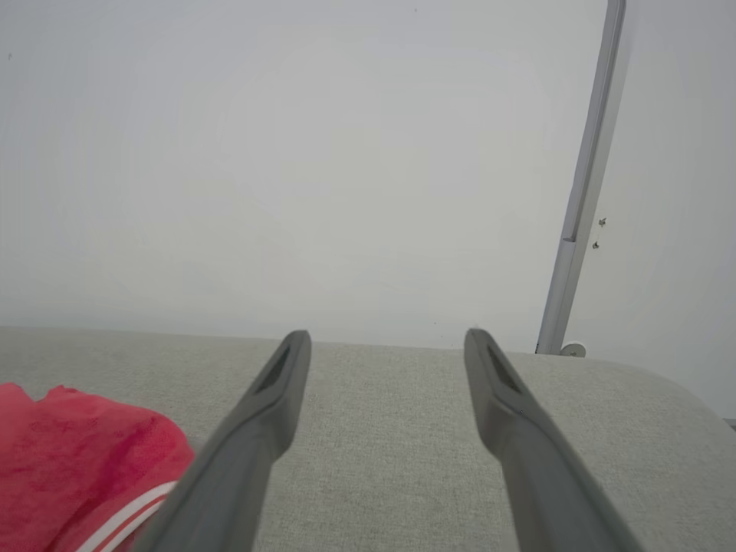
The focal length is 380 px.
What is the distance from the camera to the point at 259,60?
1.588 ft

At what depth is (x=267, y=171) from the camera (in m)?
0.533

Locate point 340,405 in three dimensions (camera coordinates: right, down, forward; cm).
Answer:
(-2.5, 12.0, 35.2)

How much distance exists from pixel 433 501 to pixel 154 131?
1.802 ft

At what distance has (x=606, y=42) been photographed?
49.6cm

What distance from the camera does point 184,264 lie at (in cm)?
58.7

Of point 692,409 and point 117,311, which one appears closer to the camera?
point 692,409

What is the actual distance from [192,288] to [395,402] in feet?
1.309

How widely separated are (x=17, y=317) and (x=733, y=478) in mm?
940

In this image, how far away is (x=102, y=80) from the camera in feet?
1.633

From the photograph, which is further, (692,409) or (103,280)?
(103,280)

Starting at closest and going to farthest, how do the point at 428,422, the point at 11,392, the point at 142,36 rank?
the point at 11,392 < the point at 428,422 < the point at 142,36

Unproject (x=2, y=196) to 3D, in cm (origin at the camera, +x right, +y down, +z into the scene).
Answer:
(-53.8, -11.7, 55.7)

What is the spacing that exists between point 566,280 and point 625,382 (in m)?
0.251

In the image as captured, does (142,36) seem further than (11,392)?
Yes

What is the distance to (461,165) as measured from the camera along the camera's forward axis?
1.712 feet

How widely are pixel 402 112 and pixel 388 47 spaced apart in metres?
0.078

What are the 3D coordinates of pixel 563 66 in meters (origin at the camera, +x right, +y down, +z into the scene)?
(0.247, -0.266, 0.471)

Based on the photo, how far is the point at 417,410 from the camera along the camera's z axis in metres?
0.347

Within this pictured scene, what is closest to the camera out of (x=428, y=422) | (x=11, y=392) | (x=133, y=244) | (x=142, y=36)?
(x=11, y=392)

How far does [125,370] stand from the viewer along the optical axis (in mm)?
401

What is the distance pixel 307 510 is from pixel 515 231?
45.1cm

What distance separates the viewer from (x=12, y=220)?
569 mm
